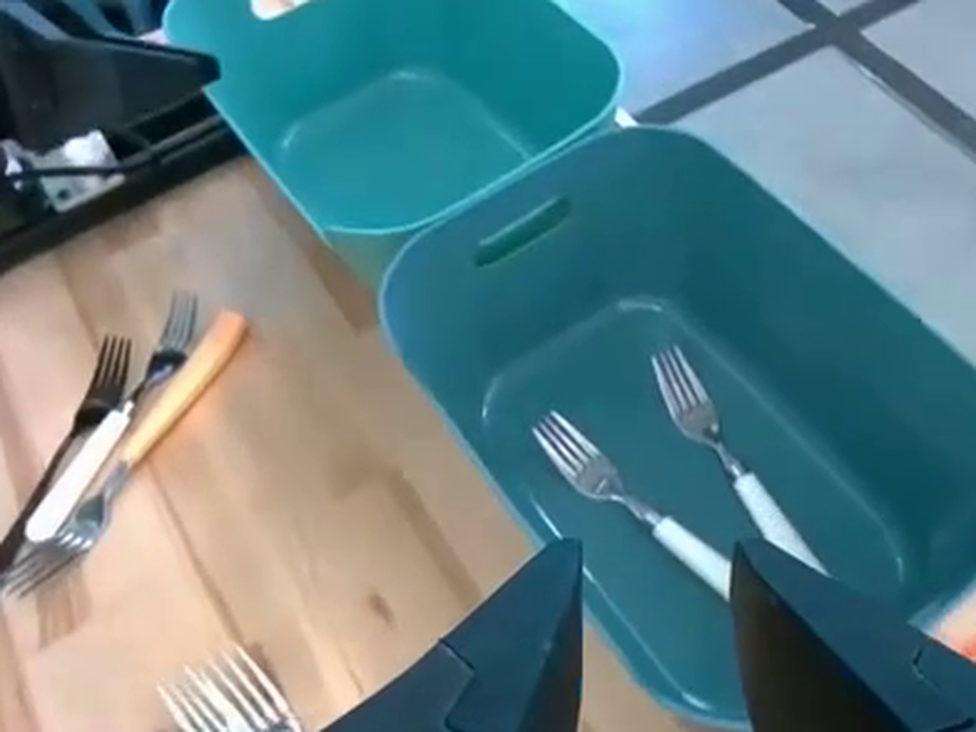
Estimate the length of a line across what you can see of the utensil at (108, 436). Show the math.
Actual size ~ 17.2 cm
Opposite edges: (41, 542), (195, 303)
Apparent size = sqrt((195 - 41)**2 + (542 - 303)**2) = 284 px
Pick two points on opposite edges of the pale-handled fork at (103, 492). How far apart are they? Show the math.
Actual size ~ 19.8 cm
Opposite edges: (19, 594), (245, 322)
Apparent size = sqrt((245 - 19)**2 + (594 - 322)**2) = 354 px
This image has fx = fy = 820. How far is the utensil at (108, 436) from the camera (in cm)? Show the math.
Distance from the camera = focal length * actual size / apparent size = 820 * 17.2 / 284 = 49.7 cm
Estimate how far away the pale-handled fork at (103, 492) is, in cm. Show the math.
Distance from the camera = focal length * actual size / apparent size = 820 * 19.8 / 354 = 45.9 cm
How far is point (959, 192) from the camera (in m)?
1.656
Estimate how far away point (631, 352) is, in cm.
48.6
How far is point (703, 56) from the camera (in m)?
1.917
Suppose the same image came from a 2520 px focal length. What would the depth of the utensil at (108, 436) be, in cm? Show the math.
Distance from the camera = focal length * actual size / apparent size = 2520 * 17.2 / 284 = 152.6 cm
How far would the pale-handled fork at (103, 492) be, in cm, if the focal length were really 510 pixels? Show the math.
Distance from the camera = focal length * actual size / apparent size = 510 * 19.8 / 354 = 28.5 cm
